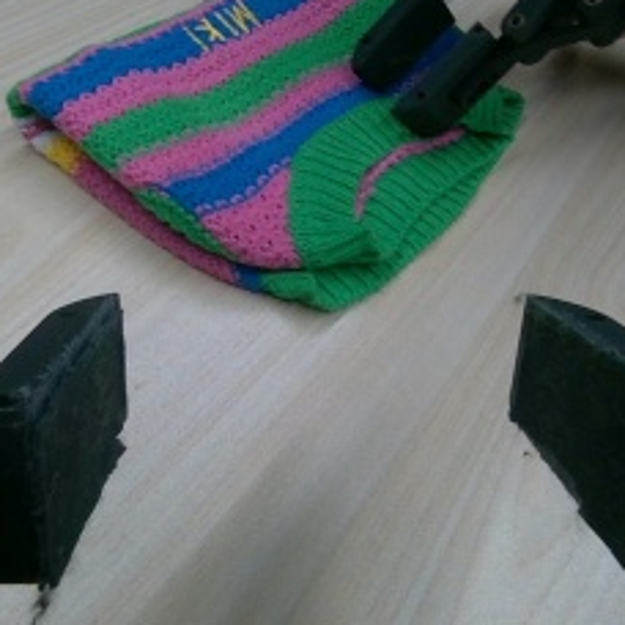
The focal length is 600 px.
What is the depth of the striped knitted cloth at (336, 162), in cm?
22.8
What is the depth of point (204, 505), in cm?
14.5
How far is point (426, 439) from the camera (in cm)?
16.1
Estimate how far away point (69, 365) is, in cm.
7.7
